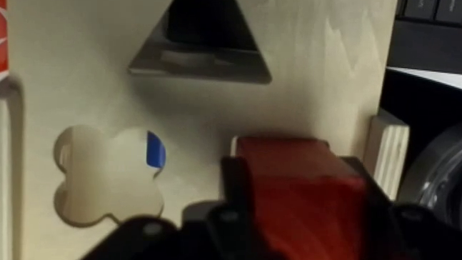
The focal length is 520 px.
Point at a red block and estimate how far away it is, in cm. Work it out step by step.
Location: (307, 186)
Edges: (255, 207), (363, 210)
Size in pixels = sqrt((363 - 255)**2 + (210 - 207)**2) = 108 px
Actual size ~ 2.9 cm
Depth = focal length * actual size / size in pixels = 520 * 2.9 / 108 = 14.0 cm
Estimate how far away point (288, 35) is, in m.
0.168
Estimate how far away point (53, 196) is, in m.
0.176
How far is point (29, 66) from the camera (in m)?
0.163
